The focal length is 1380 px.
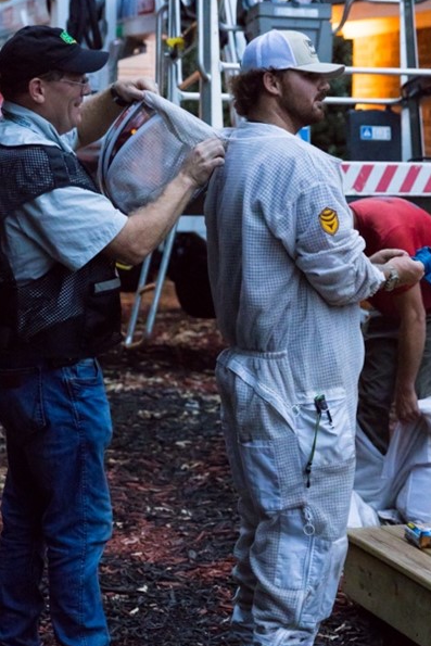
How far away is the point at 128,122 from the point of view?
3990 mm

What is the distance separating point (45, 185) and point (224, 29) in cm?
564

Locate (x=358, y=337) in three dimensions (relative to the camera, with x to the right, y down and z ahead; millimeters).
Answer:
(414, 41, 3999)

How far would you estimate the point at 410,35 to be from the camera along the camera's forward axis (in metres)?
9.32

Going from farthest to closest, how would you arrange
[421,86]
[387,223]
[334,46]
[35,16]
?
[334,46]
[35,16]
[421,86]
[387,223]

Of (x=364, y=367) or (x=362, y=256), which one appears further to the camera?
(x=364, y=367)

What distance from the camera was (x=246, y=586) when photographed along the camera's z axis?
420cm

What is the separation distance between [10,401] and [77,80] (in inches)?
35.6

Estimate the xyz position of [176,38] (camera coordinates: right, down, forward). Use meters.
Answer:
(-0.26, -1.90, 9.23)

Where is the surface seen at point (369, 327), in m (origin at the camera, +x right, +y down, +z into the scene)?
(0.65, 0.02, 5.85)

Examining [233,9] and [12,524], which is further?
[233,9]

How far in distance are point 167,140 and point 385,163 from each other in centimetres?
485

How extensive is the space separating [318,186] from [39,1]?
8.50 metres

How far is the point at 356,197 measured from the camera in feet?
28.1

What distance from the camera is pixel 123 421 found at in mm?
8362

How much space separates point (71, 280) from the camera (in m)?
3.70

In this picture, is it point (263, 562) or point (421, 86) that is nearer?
point (263, 562)

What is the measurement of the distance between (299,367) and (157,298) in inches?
238

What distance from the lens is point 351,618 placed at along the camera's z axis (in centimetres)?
505

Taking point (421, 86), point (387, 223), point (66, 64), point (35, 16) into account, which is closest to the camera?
point (66, 64)

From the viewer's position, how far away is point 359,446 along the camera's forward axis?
6194 mm

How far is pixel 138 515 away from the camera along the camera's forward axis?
6.43 meters

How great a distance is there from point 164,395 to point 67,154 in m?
5.54
